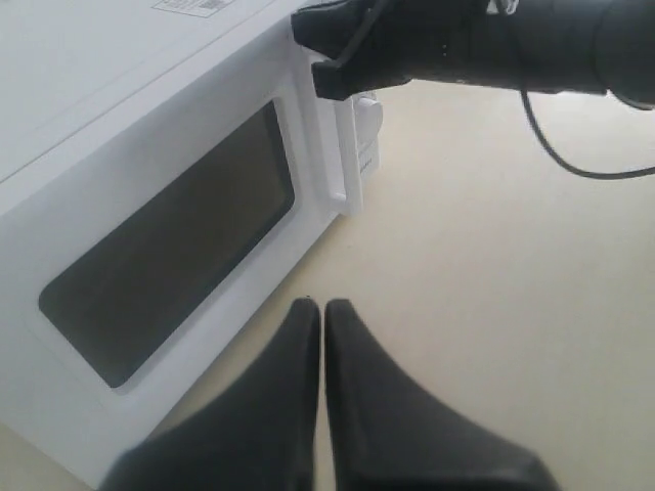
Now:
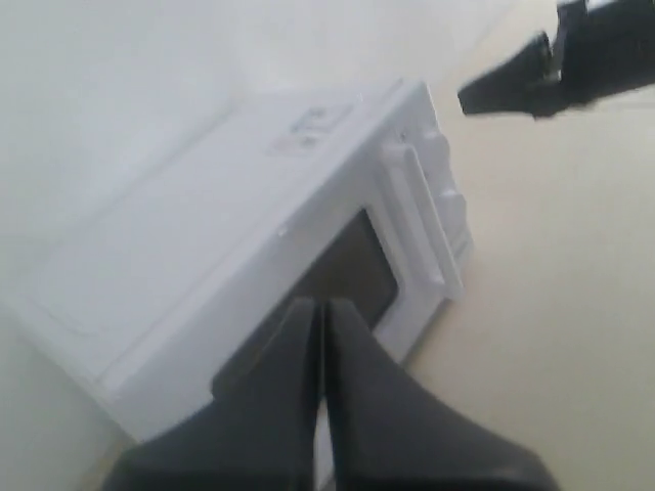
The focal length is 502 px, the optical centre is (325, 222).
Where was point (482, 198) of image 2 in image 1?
[392, 112]
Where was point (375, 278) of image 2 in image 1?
[272, 184]
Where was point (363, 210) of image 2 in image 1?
[271, 101]
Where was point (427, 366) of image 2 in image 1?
[311, 283]
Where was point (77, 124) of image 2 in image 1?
out of view
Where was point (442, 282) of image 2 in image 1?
[343, 198]
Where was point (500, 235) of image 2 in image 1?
[405, 155]
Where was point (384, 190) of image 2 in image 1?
[298, 81]
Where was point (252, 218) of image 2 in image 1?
[124, 85]
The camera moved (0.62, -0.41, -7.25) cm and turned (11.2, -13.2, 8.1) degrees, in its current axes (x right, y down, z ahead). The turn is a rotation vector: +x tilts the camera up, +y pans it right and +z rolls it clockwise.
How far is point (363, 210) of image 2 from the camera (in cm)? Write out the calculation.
Match in image 1: (271, 101)
Lens distortion: small
Corrected for the turn = (271, 101) rotated by (-11.2, 13.2, -8.1) degrees = (378, 202)
Disparity in x = 378 − 363 = 15 px
Pixels from centre = 378 − 325 = 53 px
Depth = (focal length × move right − pixels from centre × move ahead) ÷ disparity = (502 × 0.62 − 53 × (-7.25)) ÷ 15 = (311.24 − (-384.25)) ÷ 15 = 695.49 ÷ 15 = 46.4 cm
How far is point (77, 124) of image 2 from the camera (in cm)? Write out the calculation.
Match in image 1: out of view, so can't triangulate
Estimated depth ≈ 59.0 cm
